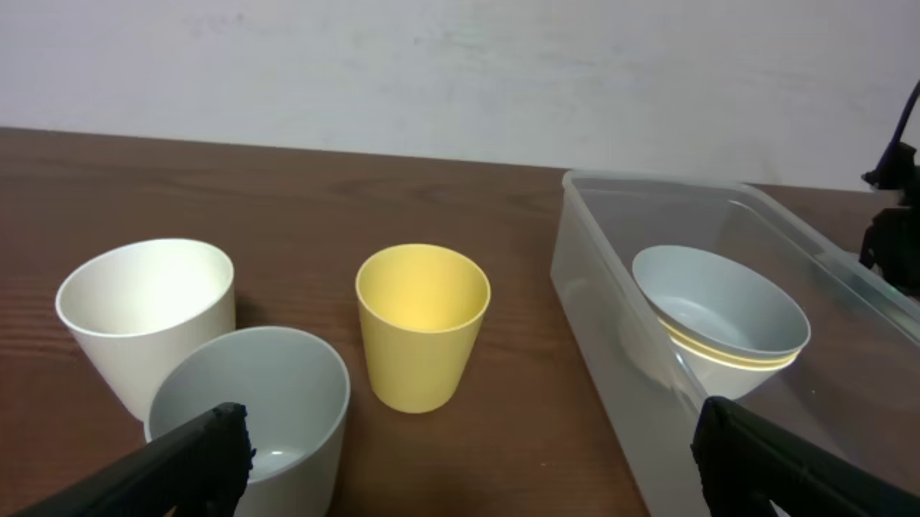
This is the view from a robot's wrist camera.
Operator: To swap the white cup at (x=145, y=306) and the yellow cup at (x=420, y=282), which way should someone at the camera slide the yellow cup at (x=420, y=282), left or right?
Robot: left
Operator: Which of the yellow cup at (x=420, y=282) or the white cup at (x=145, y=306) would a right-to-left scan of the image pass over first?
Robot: the yellow cup
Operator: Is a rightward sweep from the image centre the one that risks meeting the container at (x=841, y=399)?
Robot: yes
